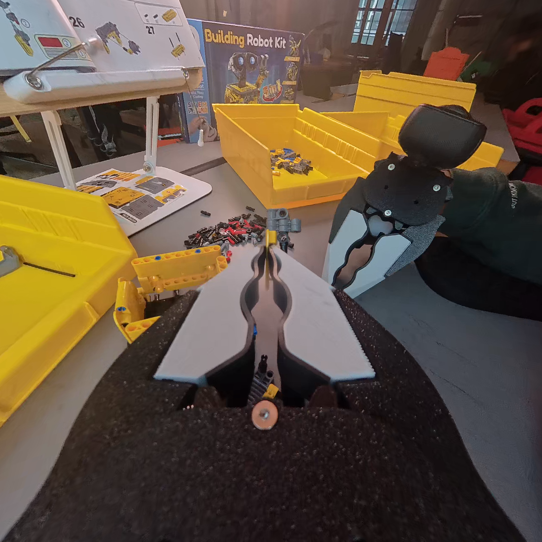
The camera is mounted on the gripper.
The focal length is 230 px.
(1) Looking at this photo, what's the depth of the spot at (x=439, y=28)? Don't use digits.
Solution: Three thousand three hundred seventy-nine millimetres.
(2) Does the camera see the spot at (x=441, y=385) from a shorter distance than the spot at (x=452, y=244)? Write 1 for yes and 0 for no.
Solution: 1
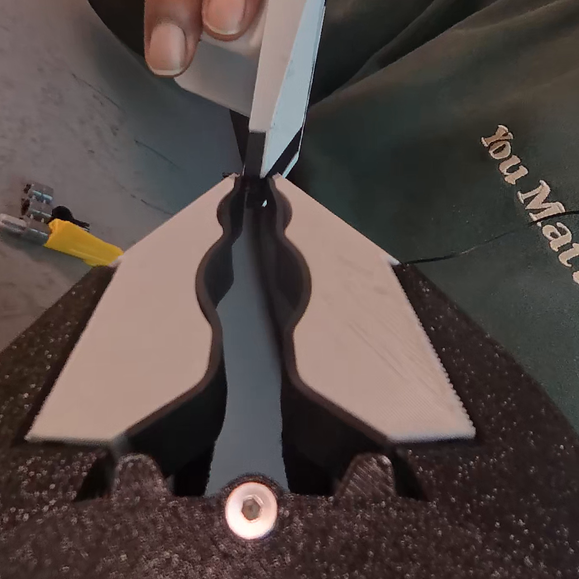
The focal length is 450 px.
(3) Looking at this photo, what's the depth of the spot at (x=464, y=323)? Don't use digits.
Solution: Eighty-seven millimetres.
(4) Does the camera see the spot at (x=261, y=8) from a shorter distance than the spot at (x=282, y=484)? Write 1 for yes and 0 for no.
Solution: 1
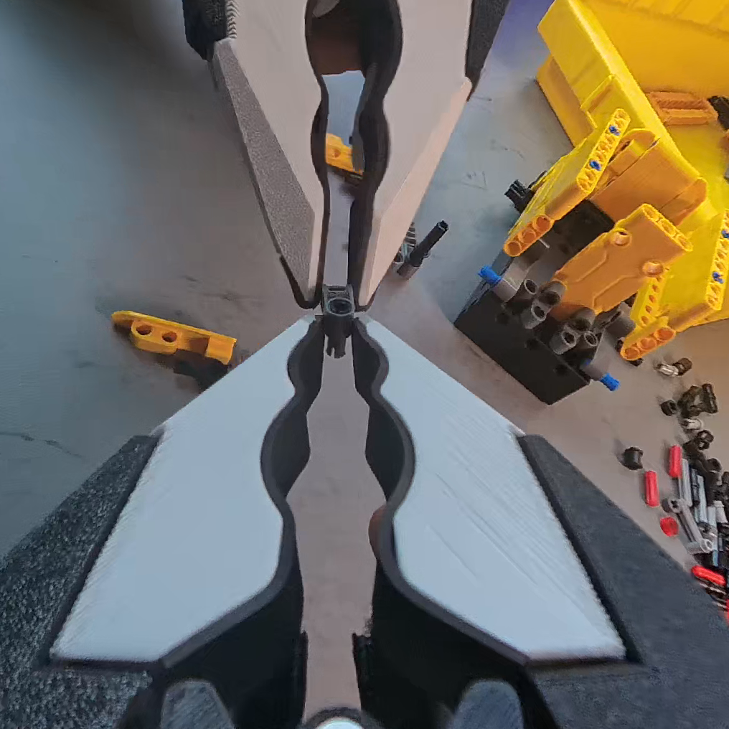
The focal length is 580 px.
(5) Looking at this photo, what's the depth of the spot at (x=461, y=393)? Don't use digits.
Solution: One hundred seven millimetres.
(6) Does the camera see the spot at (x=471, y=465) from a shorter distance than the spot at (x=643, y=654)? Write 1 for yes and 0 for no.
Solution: 0
